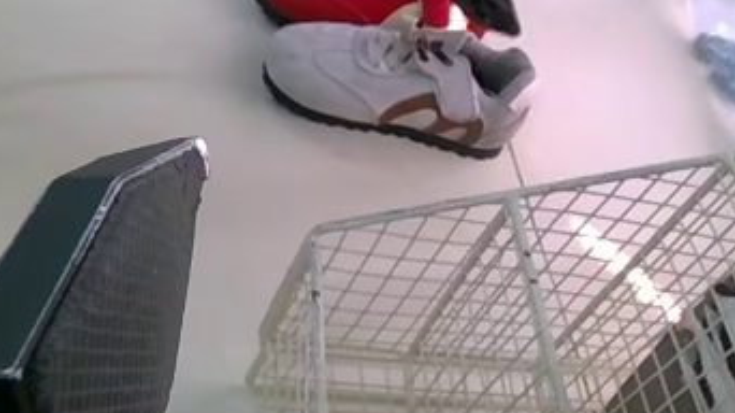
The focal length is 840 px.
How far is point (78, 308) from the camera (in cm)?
6.6
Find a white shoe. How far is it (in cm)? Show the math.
Location: (443, 91)
Edge pixels: (273, 49), (526, 108)
Size in the image = √((526 - 273)² + (108 - 49)²) = 260 px
Physical size ≈ 15.4 cm
Depth = focal length · physical size / size in the image = 840 · 15.4 / 260 = 49.8 cm
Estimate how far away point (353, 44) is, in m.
0.49
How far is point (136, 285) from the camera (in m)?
0.08
